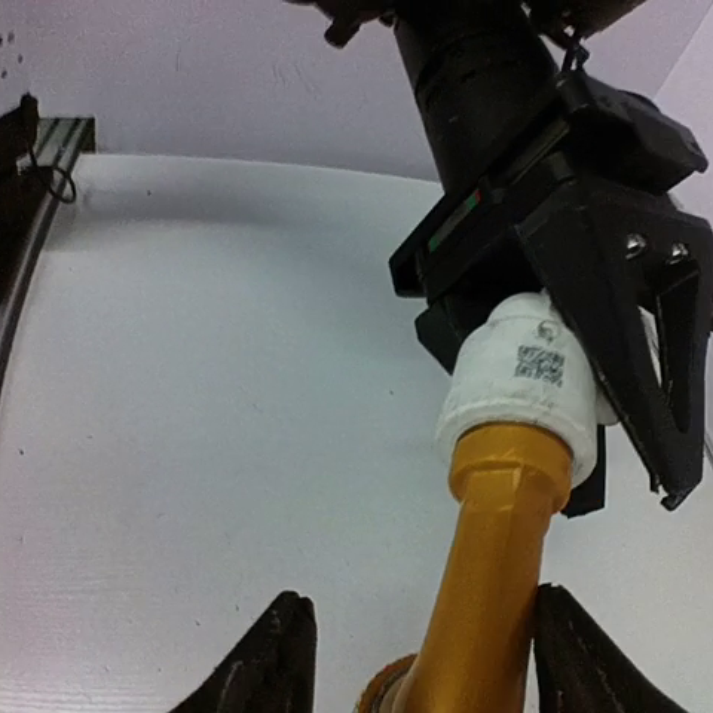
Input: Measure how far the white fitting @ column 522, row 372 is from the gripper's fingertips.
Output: 2.1 in, roughly.
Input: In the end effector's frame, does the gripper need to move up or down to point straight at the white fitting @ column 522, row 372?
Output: Go up.
